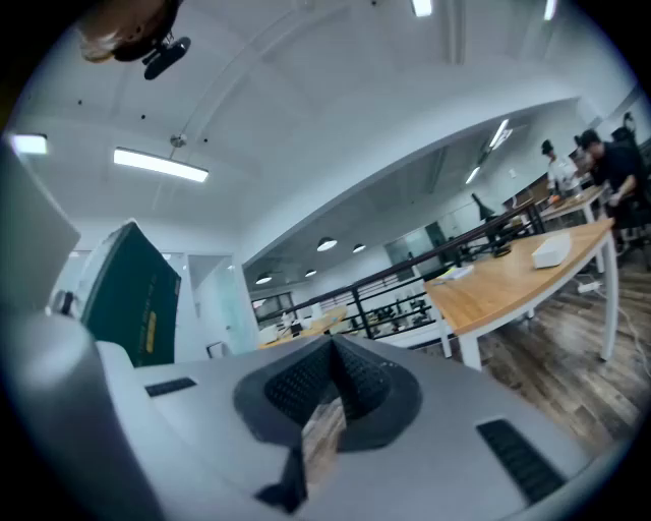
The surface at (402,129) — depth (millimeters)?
1624 millimeters

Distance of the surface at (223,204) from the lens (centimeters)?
245.2 centimeters

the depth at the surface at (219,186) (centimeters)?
212.6 centimeters

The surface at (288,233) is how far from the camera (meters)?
2.251 meters

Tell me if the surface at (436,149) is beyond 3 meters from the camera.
no

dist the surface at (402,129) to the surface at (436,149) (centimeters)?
54.8 centimeters

